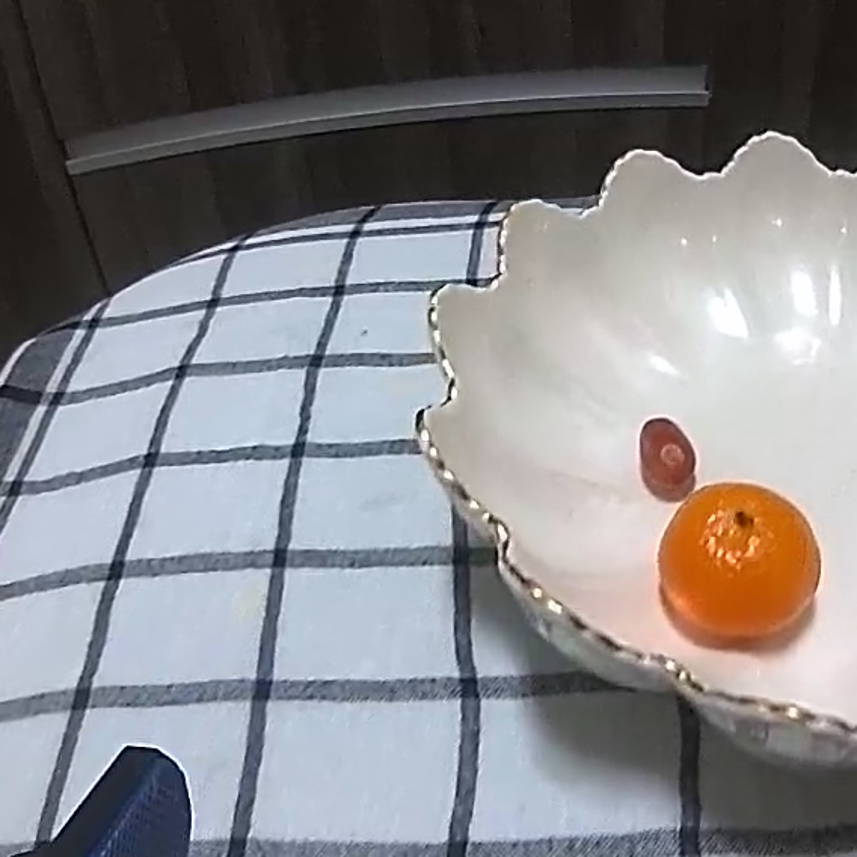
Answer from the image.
From the lens, the small orange mandarin at 740,555 is about 24.9 cm away.
In camera coordinates, the checked cloth has a depth of 31.0 cm.
Measured across, the small orange mandarin at 740,555 comes to 4.6 cm.
